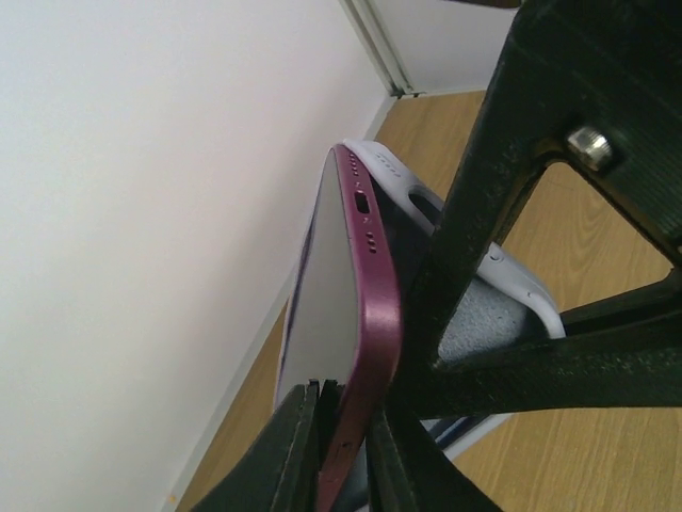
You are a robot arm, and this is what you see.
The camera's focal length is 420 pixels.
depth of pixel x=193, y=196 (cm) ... 44.0
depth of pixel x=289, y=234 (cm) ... 55.0
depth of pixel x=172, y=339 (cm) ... 44.6
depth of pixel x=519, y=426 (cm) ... 31.4
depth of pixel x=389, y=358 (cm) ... 7.2
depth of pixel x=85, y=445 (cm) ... 39.4
